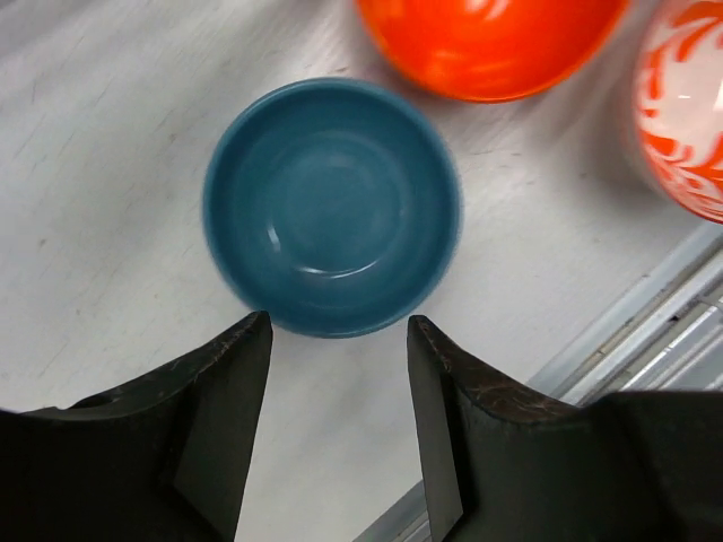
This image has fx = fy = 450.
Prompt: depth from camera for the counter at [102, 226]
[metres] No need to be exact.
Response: roughly 0.24 m

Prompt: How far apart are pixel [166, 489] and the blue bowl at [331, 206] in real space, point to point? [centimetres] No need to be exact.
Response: roughly 18 cm

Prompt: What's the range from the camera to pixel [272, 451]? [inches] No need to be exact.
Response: roughly 11 in

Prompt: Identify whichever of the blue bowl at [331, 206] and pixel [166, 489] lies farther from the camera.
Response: the blue bowl at [331, 206]

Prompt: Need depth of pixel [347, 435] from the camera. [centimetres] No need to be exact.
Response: roughly 27 cm

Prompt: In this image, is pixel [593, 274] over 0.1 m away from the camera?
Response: yes

